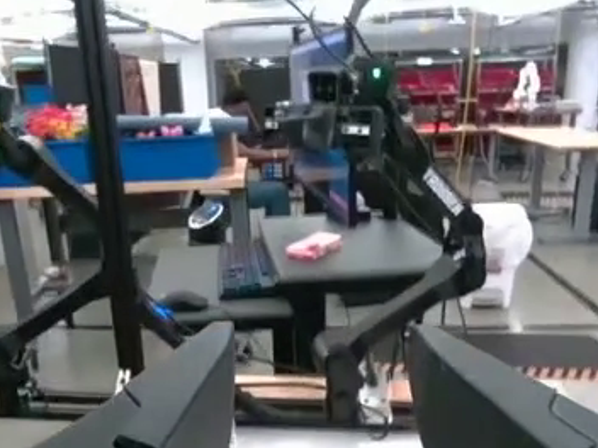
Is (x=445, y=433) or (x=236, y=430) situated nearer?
(x=445, y=433)

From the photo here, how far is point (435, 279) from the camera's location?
949mm

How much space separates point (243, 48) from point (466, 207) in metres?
4.500

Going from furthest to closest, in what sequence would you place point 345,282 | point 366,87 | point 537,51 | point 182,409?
point 537,51 > point 345,282 > point 366,87 > point 182,409

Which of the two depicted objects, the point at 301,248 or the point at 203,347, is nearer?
the point at 203,347

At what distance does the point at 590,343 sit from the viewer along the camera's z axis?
3400mm

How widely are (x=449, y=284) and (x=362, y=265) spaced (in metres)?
0.427

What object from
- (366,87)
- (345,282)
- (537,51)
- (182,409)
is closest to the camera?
(182,409)

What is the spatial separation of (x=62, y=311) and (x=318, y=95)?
58.5 cm

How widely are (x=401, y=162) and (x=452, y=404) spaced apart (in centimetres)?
77.0

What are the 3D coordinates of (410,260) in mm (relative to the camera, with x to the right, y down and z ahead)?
(275, 93, 1401)

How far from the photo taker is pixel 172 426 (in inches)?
2.51

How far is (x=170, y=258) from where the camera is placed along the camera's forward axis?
5.347 feet

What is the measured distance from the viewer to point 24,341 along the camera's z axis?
0.938 m

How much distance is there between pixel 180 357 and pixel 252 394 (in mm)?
1008

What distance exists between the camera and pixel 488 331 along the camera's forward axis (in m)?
3.578

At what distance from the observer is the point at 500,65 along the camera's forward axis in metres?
5.492

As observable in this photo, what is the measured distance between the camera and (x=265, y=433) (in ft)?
3.102

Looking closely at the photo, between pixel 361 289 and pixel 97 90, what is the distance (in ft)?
2.583

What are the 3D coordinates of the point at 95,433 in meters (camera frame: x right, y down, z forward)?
(-0.024, 0.025, 0.062)

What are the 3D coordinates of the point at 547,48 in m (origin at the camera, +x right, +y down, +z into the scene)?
(2.350, -1.660, 5.487)

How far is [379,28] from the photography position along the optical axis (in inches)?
211.28

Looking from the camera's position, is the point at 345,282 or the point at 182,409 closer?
the point at 182,409
